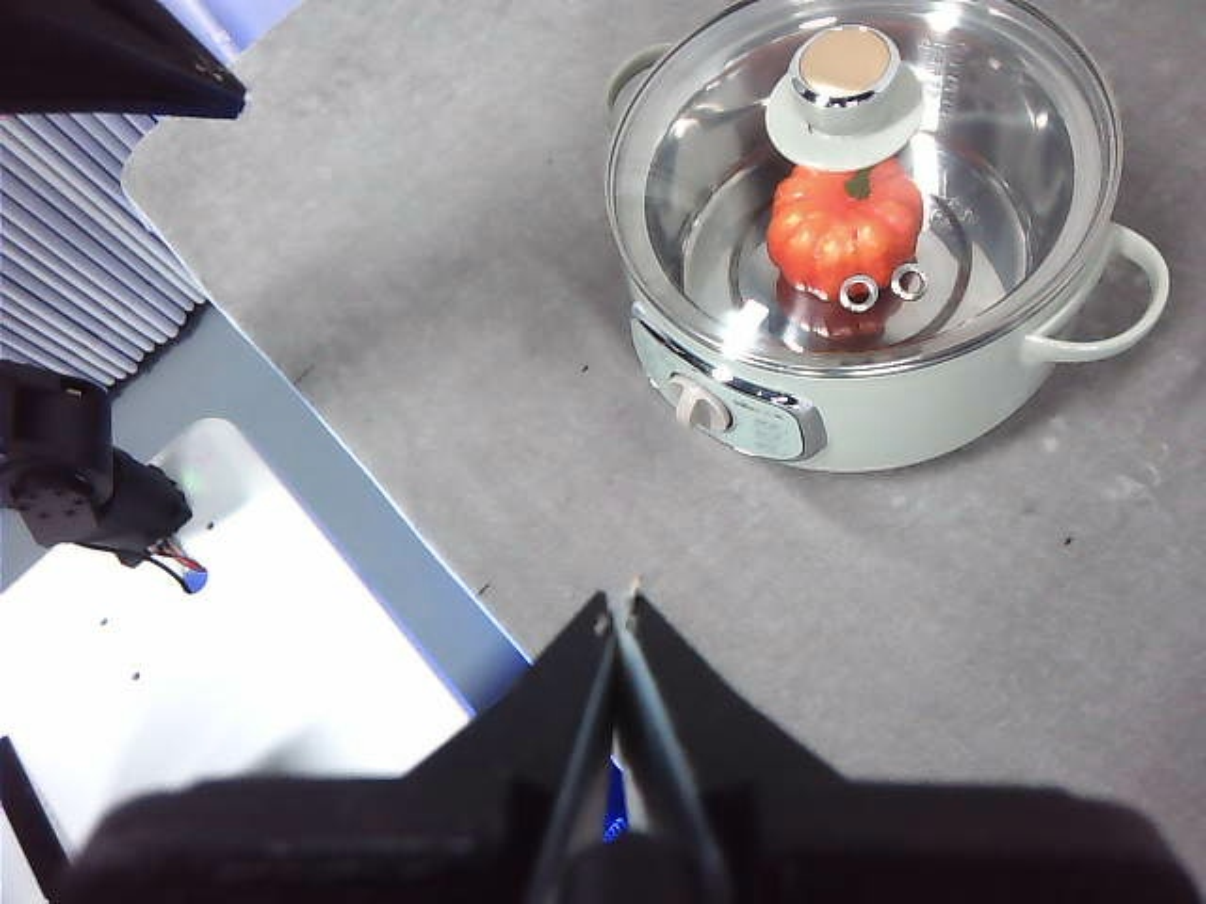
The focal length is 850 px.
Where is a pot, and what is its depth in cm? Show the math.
Pixel: (884, 407)
Edge pixels: (630, 294), (1121, 140)
Size in the image = √((1121 − 630)² + (294 − 140)²) = 515 px
True size ≈ 23.2 cm
Distance from the camera = focal length × true size ÷ size in the image = 850 × 23.2 ÷ 515 = 38.3 cm
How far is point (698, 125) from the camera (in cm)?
48.4
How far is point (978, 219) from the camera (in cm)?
49.2
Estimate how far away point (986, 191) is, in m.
0.48
